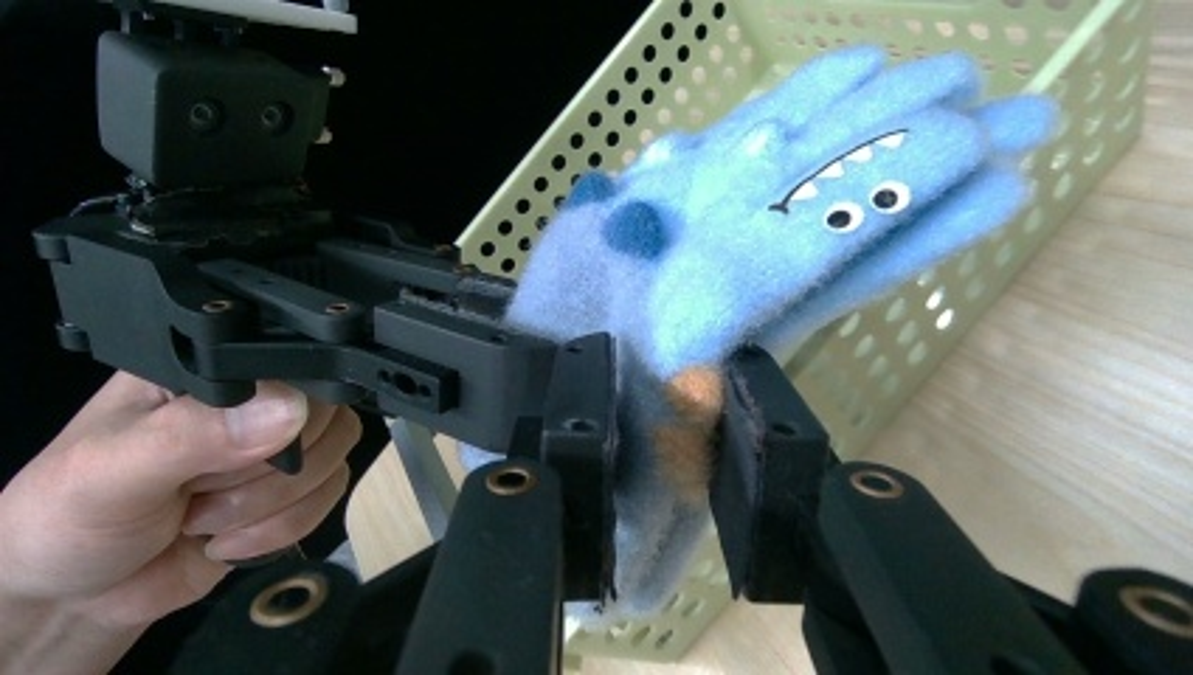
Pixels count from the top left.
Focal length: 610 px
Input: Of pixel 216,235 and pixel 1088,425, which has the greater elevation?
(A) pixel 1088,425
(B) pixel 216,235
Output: B
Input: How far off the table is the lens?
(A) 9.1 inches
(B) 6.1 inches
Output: A
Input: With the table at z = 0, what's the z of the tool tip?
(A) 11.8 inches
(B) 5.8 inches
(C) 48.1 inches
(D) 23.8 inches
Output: B
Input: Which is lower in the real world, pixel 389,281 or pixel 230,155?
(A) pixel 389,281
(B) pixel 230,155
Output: A
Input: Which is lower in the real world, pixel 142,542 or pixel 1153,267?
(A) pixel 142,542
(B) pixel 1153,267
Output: B
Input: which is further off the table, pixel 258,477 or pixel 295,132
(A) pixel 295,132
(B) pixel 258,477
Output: A
